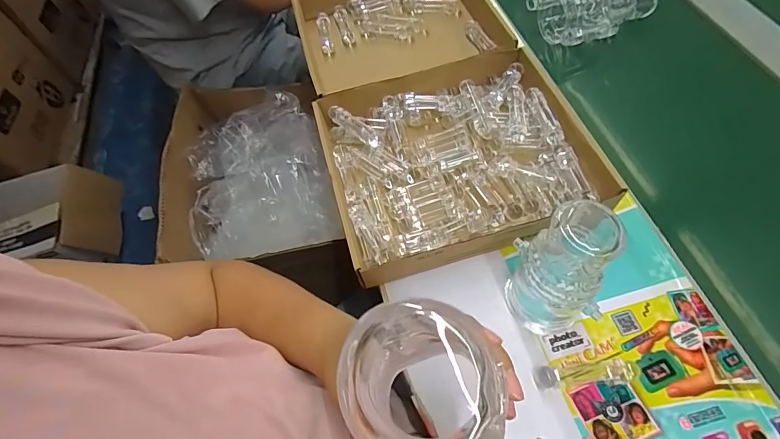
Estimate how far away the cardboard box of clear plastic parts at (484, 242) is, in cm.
54.1
